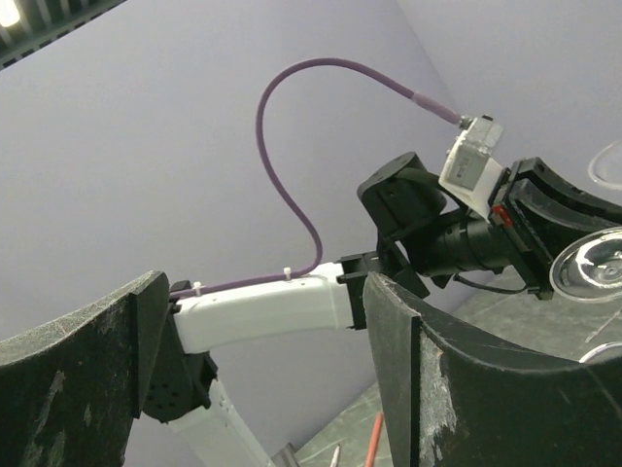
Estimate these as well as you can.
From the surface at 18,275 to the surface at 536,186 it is 75.4 centimeters.
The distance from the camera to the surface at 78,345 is 8.2 centimeters.
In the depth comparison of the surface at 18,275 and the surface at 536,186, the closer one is the surface at 536,186.
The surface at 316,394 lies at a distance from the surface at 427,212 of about 58.2 centimeters.
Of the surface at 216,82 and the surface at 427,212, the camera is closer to the surface at 427,212.
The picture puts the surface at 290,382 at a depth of 84.1 centimeters.
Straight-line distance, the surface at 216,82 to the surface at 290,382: 59.7 centimeters.
